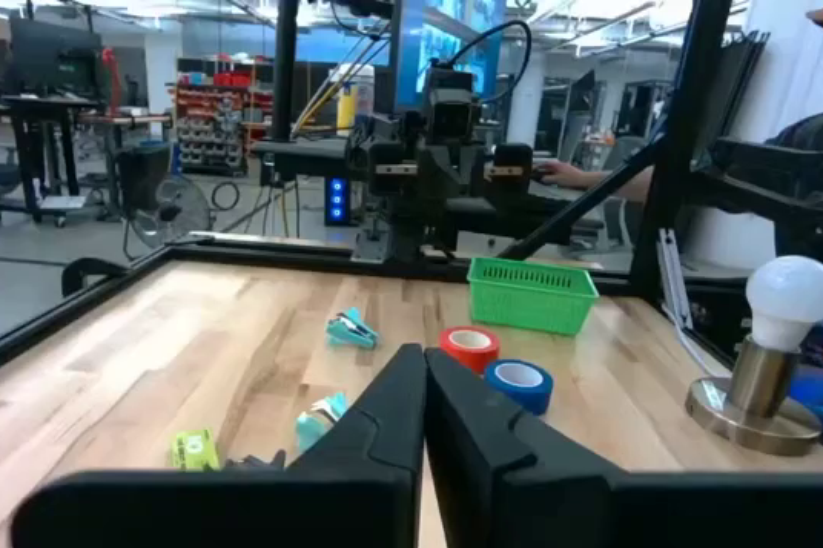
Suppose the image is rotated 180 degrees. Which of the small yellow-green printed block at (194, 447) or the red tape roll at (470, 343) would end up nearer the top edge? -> The small yellow-green printed block.
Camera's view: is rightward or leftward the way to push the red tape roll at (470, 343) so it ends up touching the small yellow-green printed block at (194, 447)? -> Leftward.
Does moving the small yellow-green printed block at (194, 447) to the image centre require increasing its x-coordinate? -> Yes.
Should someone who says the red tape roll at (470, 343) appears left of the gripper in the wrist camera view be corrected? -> Yes.
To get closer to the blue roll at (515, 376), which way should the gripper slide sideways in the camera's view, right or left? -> Right.
